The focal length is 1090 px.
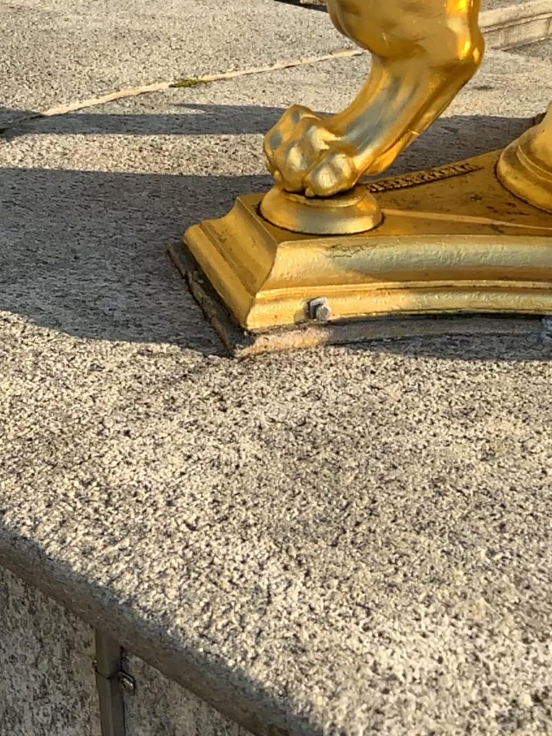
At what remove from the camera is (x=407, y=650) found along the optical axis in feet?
1.93

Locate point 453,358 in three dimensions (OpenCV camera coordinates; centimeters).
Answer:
(14, -1, 88)

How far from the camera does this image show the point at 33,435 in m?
0.77

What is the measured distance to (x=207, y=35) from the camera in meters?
1.83

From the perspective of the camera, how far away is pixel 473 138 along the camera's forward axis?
4.79 feet

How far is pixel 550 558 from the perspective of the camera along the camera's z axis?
2.15 ft

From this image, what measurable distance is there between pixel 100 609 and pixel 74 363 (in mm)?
273

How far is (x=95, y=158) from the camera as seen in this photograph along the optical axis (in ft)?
4.14

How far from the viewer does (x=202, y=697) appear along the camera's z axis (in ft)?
1.93

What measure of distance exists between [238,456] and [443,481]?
0.47 feet

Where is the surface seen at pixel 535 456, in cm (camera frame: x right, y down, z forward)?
(18, 6, 76)

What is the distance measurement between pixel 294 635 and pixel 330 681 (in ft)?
0.13

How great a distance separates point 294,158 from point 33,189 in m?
0.37

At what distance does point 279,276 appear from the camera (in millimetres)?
897

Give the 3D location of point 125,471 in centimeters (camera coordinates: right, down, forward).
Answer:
(-10, 7, 73)

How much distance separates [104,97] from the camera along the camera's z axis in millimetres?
1474
